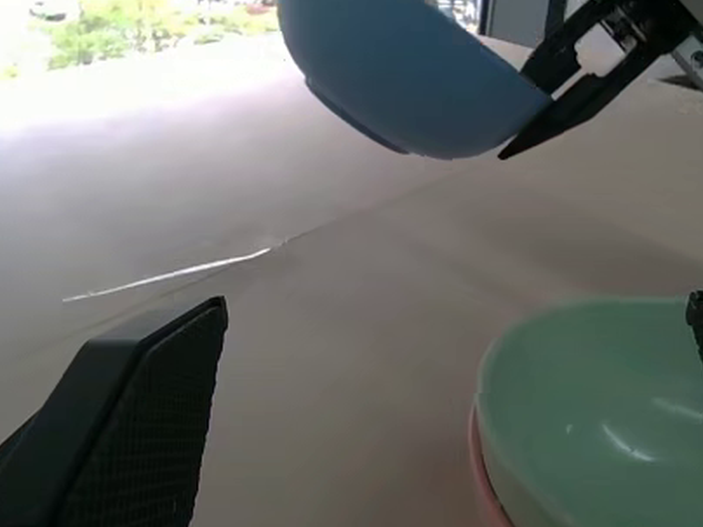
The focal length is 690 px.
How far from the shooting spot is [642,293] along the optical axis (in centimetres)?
34.1

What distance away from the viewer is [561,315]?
0.244 metres

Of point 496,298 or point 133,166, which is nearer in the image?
point 496,298

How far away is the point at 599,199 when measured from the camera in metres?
0.435

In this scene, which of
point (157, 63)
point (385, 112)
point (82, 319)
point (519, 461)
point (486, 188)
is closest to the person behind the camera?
point (519, 461)

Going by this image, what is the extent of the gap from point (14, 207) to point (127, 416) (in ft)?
1.300

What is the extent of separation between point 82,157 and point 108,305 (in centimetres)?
19.1

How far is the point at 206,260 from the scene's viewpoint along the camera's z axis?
371mm

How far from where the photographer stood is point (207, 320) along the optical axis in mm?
95

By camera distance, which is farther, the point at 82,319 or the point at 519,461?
the point at 82,319

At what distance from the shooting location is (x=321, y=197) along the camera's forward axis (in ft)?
1.430

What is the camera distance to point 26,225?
403 millimetres

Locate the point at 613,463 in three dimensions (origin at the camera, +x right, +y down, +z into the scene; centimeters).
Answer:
(9.1, 7.0, 23.5)

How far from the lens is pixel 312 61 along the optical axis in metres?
0.266

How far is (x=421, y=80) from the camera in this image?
0.243 meters

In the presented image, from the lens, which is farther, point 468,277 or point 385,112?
point 468,277

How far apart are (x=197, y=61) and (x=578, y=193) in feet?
1.391

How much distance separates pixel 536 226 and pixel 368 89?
184mm

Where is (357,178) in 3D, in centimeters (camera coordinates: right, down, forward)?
(0.5, -5.7, 46.0)

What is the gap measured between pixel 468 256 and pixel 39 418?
12.60 inches

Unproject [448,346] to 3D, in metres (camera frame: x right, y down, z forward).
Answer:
(0.043, 0.036, 0.302)

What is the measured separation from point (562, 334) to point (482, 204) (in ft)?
0.640

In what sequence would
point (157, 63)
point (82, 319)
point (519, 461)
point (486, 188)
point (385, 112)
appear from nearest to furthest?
point (519, 461) < point (385, 112) < point (82, 319) < point (486, 188) < point (157, 63)
